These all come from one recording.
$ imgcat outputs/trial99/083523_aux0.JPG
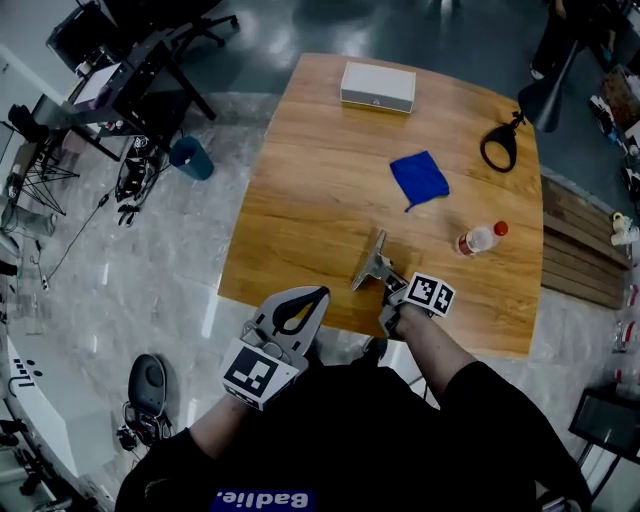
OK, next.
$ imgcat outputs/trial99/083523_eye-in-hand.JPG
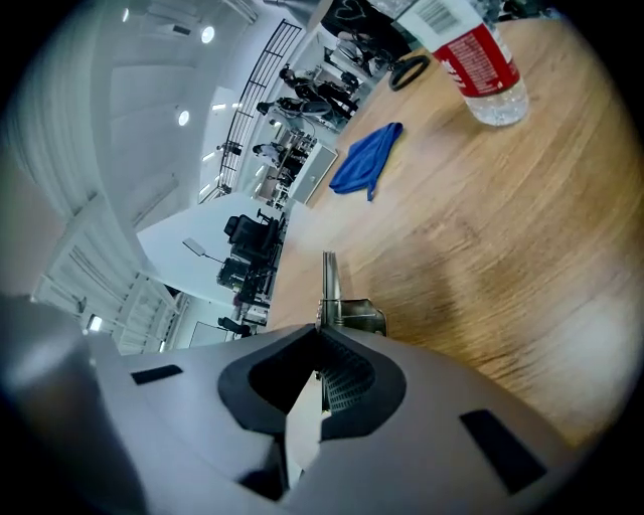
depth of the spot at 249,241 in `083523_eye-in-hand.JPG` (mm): 2348
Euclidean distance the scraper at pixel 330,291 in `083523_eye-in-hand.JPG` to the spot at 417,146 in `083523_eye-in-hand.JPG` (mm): 224
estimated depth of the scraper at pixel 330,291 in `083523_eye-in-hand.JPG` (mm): 113
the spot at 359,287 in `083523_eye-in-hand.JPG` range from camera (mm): 180
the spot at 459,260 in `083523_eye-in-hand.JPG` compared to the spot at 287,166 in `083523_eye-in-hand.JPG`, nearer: spot at 459,260 in `083523_eye-in-hand.JPG`
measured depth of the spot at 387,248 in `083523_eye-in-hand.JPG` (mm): 162
